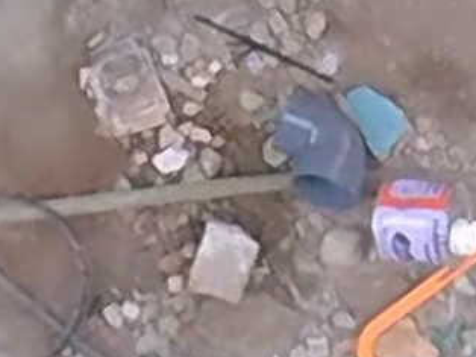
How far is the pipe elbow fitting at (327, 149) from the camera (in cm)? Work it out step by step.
Edges: (297, 90), (348, 209)
Real span ≈ 15.4 cm
Span in pixels = √((348 - 297)² + (209 - 90)²) = 129 px
Focal length ≈ 1140 px
Distance from the camera = focal length · real span / span in pixels = 1140 · 15.4 / 129 = 136.1 cm
